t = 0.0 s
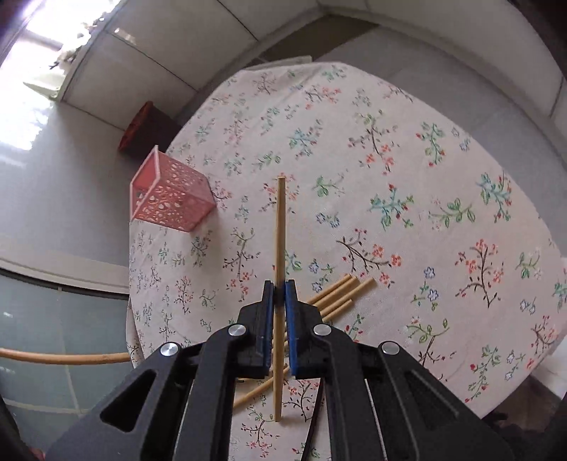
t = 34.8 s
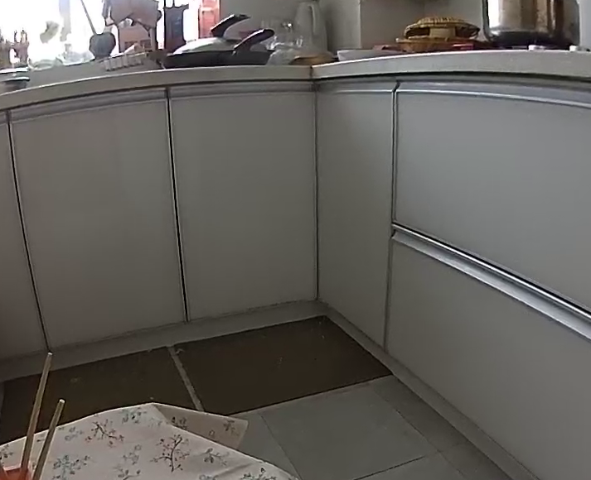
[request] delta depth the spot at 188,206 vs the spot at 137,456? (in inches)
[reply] Just about 29.6 inches.
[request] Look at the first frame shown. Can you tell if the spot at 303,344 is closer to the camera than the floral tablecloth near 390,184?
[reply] Yes.
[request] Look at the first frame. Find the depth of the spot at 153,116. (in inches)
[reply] The depth is 27.5 inches.
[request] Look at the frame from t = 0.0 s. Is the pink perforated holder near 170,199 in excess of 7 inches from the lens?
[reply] Yes.
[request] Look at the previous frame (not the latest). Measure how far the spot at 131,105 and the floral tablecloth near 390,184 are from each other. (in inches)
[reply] Approximately 46.4 inches.
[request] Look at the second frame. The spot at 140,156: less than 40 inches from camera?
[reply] No.
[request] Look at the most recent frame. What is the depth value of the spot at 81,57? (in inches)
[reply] Close to 65.7 inches.
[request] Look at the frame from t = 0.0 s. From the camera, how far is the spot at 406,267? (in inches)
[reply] It's 6.2 inches away.
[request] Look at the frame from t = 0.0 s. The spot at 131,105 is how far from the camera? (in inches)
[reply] About 29.7 inches from the camera.
